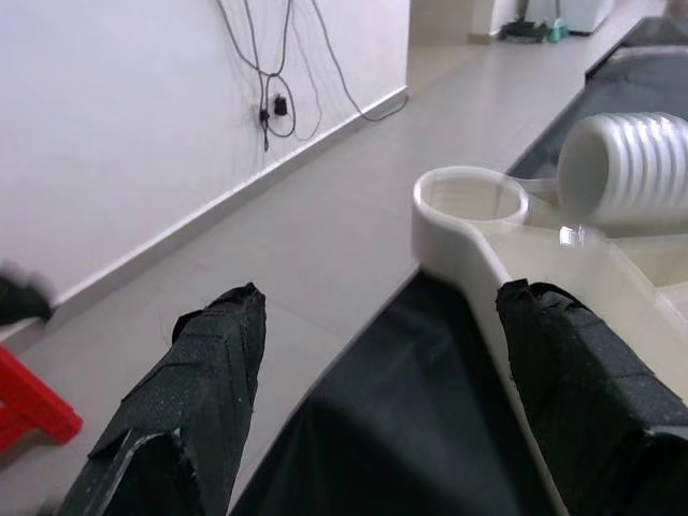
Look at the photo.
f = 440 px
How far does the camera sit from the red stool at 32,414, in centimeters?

Approximately 80 centimeters.

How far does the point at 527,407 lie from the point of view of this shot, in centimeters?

8 centimeters from the camera.

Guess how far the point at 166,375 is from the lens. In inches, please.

Approximately 3 inches.

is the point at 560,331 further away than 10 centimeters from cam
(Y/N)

N

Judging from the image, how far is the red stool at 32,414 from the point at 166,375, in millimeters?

Best guess: 956 millimeters.

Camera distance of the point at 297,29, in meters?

It's about 1.32 meters away.

